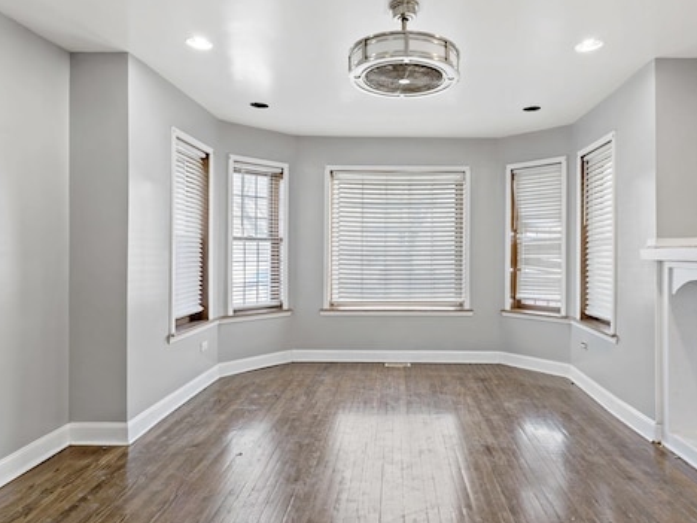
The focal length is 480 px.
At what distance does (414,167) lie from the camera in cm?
536

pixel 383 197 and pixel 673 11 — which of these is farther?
pixel 383 197

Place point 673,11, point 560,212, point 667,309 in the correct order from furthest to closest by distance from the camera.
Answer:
point 560,212, point 667,309, point 673,11

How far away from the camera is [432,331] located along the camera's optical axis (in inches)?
213

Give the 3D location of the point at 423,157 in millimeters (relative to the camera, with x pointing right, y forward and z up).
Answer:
(868, 5354, 1188)

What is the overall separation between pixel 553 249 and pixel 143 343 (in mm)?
3891

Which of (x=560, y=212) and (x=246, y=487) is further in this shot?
(x=560, y=212)

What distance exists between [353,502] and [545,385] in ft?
8.81

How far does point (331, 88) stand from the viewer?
383 centimetres

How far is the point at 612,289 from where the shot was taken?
3631 mm

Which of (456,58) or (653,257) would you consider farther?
(653,257)

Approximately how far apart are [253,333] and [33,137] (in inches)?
109

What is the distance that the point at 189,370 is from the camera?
14.4 ft

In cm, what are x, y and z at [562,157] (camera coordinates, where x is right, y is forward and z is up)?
(221, 470, 108)

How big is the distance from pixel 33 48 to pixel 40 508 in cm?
262

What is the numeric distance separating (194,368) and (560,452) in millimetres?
3136

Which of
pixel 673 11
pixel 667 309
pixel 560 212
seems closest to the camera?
pixel 673 11

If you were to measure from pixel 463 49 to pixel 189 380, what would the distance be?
3509 millimetres

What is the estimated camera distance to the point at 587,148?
13.8 ft

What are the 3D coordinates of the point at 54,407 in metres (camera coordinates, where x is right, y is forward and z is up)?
(-1.88, 3.32, -0.94)

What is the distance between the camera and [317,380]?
15.7 ft

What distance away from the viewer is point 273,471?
9.48 feet

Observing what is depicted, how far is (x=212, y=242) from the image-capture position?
15.6ft
